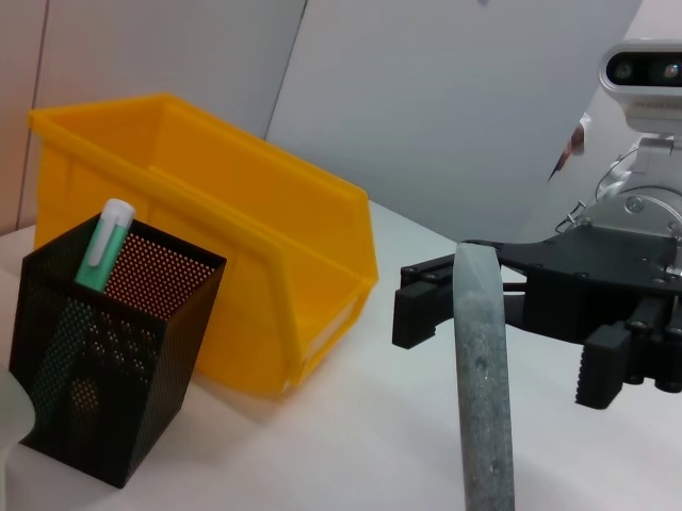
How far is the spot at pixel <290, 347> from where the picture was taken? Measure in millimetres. 382 mm
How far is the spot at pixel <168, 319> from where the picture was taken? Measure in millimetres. 285 mm
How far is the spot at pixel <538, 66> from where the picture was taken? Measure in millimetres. 800 mm
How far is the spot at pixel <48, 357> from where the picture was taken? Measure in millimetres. 307 mm
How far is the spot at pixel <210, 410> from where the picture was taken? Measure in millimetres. 401 mm
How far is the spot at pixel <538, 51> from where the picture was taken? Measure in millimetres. 786 mm
